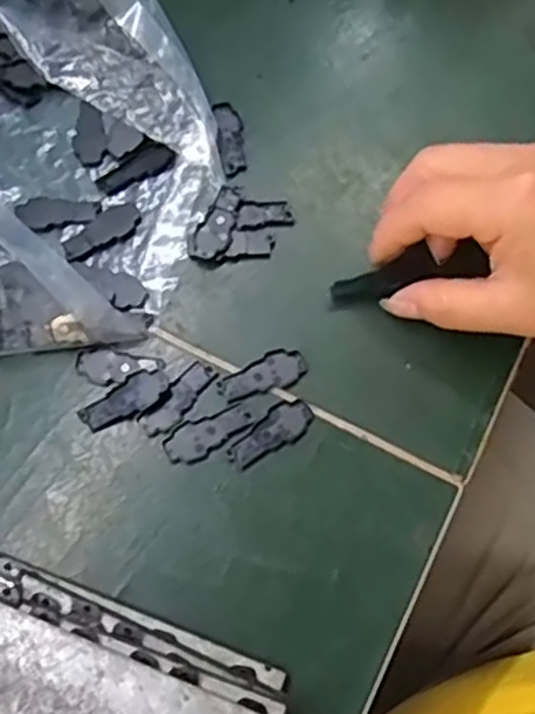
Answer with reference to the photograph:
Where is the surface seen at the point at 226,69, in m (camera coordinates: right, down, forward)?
(-0.021, -0.146, 0.384)

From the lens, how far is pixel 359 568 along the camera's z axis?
305 mm

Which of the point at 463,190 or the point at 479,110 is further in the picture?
the point at 479,110

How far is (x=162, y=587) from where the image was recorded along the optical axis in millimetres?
302

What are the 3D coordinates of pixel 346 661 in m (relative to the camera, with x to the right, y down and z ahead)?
(0.030, 0.115, 0.293)

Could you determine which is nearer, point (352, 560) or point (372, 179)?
point (352, 560)

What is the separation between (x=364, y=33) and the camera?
1.287 feet

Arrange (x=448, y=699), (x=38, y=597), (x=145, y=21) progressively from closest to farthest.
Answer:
(x=38, y=597) < (x=145, y=21) < (x=448, y=699)

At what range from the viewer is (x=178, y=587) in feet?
0.99

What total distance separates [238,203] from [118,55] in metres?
0.09

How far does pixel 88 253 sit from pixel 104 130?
2.68 inches

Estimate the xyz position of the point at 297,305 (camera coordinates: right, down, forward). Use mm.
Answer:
(13, -23, 342)

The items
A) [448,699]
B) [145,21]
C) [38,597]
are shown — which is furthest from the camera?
[448,699]

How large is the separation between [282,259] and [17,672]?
19.8cm

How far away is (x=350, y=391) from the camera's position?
330 millimetres

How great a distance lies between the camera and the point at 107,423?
1.060 ft

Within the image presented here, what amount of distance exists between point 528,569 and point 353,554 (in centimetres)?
21.0

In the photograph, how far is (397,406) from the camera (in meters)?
0.33

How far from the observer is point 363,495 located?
315 mm

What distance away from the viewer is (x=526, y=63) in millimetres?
381

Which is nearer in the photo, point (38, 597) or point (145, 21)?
point (38, 597)

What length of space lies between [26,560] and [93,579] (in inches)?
1.07

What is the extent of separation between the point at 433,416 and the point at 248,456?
8.0 centimetres
